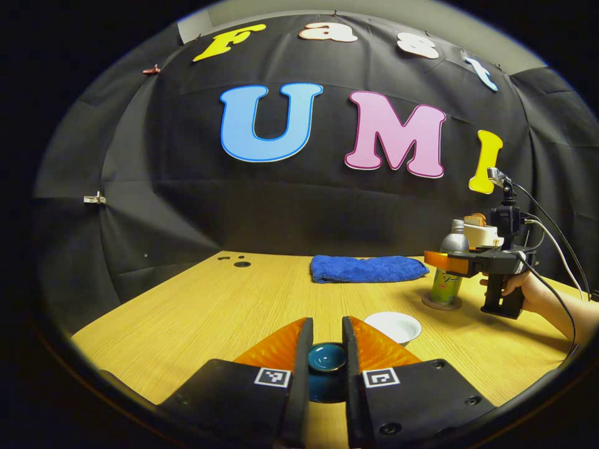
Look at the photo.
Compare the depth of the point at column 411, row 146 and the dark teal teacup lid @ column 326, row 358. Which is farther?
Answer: The point at column 411, row 146
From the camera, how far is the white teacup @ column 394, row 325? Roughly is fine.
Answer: 22 cm
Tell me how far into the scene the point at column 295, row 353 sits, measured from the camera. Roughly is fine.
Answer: 8 cm
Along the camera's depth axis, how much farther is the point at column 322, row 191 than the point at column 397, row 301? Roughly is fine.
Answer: 26 cm
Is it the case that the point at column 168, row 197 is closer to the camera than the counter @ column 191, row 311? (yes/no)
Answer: No
